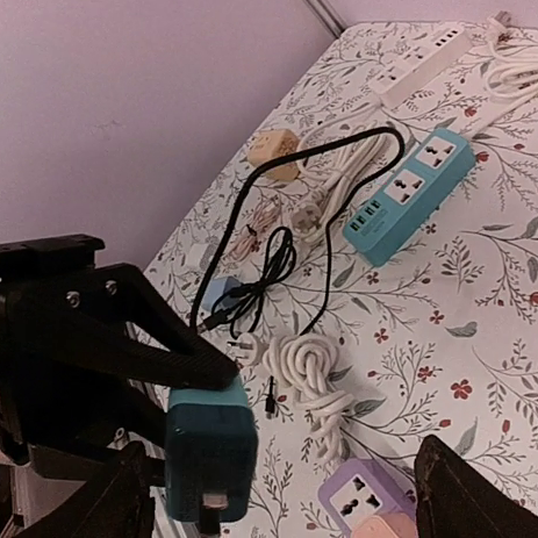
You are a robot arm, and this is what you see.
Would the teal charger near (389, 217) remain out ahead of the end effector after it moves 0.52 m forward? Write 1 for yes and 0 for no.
0
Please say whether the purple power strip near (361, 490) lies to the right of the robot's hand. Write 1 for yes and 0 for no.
1
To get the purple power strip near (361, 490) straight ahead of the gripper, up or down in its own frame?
down
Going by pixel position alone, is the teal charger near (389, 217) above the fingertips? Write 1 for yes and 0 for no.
1
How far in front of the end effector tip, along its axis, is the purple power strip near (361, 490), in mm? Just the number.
96
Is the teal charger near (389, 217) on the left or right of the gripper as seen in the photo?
right
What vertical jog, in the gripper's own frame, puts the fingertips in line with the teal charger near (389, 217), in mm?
33 down
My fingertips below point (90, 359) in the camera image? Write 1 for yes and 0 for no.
1
